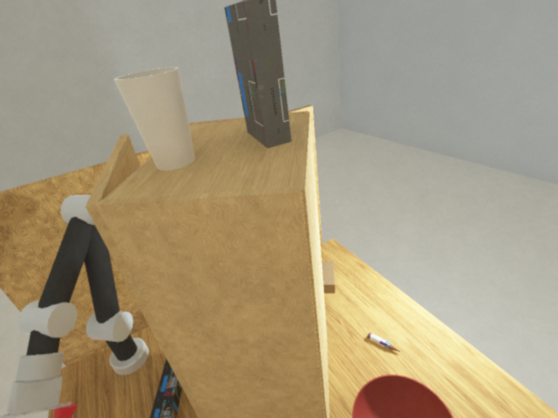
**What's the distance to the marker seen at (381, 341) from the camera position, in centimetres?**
roughly 80cm

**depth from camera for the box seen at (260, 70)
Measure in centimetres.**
roughly 36cm

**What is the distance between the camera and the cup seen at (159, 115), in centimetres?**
roughly 34cm

